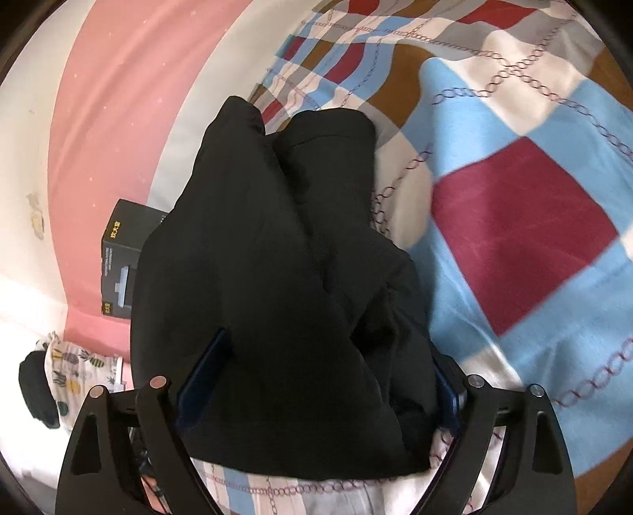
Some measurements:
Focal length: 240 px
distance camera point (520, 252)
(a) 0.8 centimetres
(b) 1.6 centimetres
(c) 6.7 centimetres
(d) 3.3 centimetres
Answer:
c
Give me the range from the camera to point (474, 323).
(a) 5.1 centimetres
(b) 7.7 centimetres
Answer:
b
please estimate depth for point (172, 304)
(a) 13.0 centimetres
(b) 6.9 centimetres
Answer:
a
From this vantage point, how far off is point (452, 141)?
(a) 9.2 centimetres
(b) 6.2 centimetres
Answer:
a
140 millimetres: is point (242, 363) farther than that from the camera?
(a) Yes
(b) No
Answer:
b
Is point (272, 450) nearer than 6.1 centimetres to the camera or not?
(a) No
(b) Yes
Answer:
a
